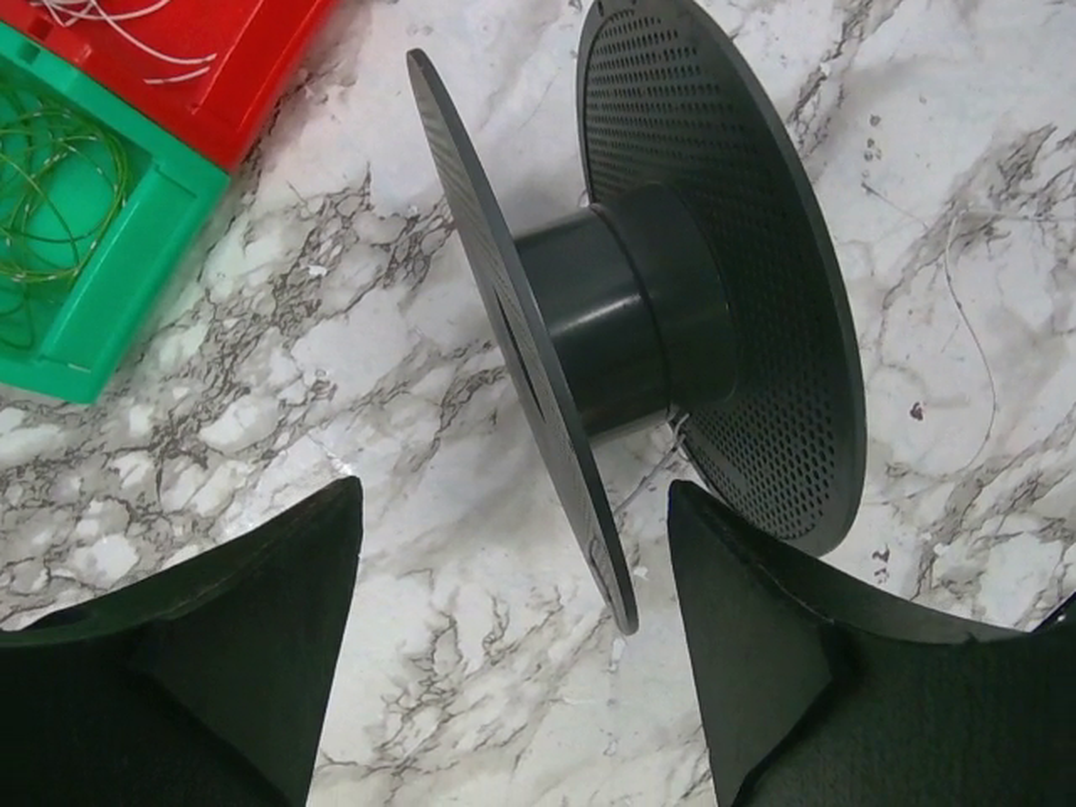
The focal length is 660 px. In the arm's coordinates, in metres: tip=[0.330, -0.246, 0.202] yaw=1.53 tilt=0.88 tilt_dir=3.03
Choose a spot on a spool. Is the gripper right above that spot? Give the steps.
Spool: pixel (685, 301)
Where the gripper would land: (495, 450)
Error right in the picture ≈ 0.052 m
Error up in the picture ≈ 0.051 m
Picture right, in the arm's axes = (cos(yaw), sin(yaw)) = (cos(1.53), sin(1.53)) = (0.041, 0.999)
Picture up, in the arm's axes = (-sin(yaw), cos(yaw)) = (-0.999, 0.041)
Move = error right × picture right + error up × picture up = 0.052 × (0.041, 0.999) + 0.051 × (-0.999, 0.041) = (-0.049, 0.054) m
Goal = tip + move = (0.330, -0.246) + (-0.049, 0.054) = (0.281, -0.192) m
Length of the move = √((-0.049)² + 0.054²) = 0.073 m
Lined up (within 0.02 m)? 0.073 ≥ 0.02, so no
